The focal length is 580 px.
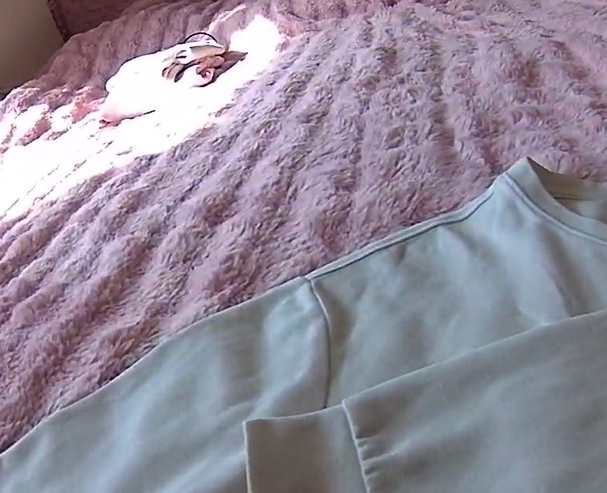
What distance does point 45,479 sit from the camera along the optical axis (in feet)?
0.955

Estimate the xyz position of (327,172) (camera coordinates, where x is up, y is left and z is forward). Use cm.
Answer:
(6.7, -2.2, 53.8)

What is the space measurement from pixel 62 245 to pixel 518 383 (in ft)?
1.738

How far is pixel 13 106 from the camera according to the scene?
51.13 inches

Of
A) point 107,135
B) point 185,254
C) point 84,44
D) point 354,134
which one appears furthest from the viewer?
point 84,44

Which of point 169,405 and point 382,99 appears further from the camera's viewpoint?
point 382,99

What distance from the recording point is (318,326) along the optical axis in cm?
33.6

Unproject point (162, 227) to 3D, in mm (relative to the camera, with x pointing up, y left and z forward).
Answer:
(21, 136, 570)

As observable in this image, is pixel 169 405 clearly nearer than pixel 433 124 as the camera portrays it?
Yes

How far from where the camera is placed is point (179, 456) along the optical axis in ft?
0.907

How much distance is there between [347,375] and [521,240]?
0.137m

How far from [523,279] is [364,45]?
778mm

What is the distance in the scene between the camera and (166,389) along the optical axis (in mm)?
328

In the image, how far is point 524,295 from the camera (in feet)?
0.994

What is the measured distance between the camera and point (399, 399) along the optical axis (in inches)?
10.63

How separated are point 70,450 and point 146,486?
0.071 meters

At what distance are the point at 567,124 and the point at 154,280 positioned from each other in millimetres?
377

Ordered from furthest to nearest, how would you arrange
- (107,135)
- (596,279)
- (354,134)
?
1. (107,135)
2. (354,134)
3. (596,279)

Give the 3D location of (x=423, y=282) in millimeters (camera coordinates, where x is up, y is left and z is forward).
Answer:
(-20, -71, 347)

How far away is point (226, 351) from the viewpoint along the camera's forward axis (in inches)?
13.46

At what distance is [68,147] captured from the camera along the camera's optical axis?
3.619 ft

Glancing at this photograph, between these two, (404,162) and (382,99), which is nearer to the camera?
(404,162)

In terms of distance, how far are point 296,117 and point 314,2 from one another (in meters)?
0.773
